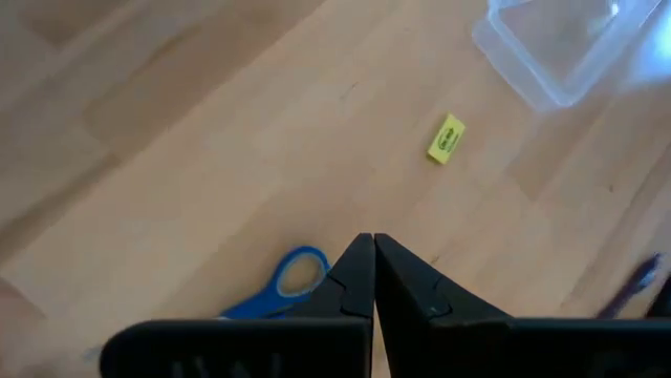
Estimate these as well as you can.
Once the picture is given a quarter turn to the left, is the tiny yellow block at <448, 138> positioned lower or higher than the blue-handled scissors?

higher

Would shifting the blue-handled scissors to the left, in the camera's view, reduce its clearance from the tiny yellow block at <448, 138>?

no

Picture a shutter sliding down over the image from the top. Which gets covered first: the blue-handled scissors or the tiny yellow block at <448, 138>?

the tiny yellow block

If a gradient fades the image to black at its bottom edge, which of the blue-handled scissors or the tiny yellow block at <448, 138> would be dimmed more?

the blue-handled scissors

